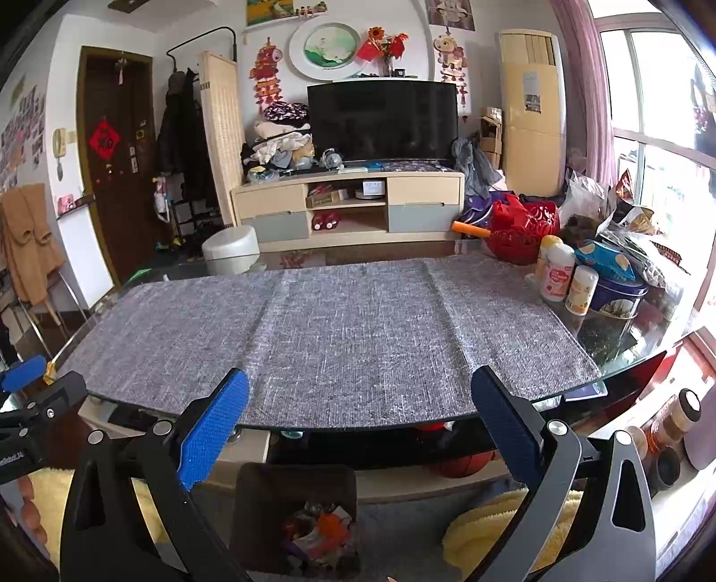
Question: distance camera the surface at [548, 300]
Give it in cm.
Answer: 42.9 centimetres

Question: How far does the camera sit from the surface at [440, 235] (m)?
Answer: 1.683 metres

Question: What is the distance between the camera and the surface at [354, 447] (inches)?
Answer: 16.2 inches

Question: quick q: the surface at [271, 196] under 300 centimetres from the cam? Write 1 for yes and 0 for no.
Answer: 1

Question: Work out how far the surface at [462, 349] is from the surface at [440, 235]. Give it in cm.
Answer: 146.1 centimetres

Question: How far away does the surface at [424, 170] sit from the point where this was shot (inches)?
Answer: 59.2 inches

